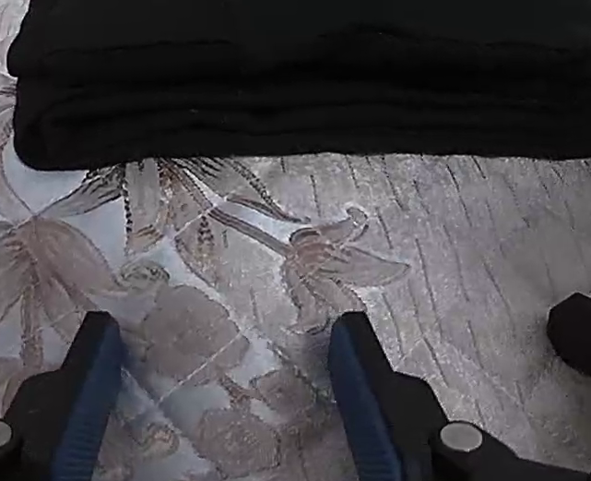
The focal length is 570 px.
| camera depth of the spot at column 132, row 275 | 13.0 cm |
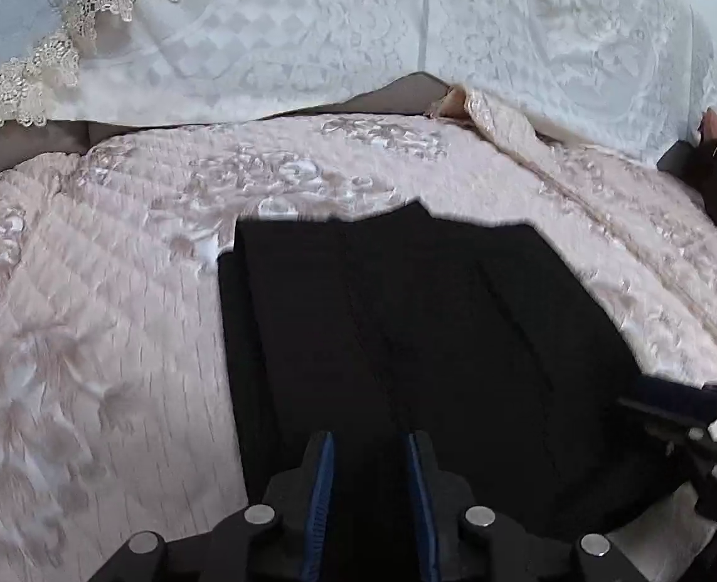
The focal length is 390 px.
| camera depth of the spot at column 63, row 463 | 11.9 cm |
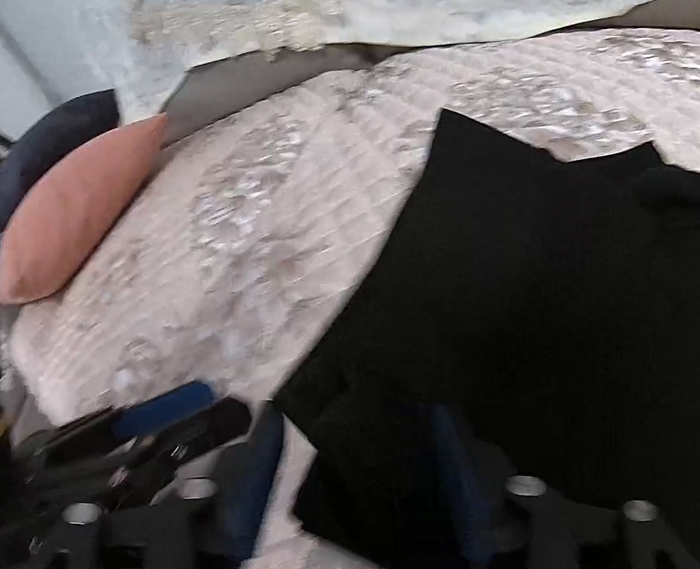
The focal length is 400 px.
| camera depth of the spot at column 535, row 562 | 4.9 cm |
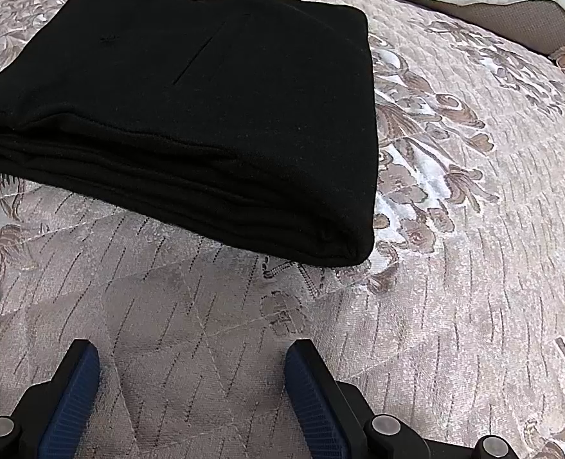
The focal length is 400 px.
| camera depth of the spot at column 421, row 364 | 12.1 cm |
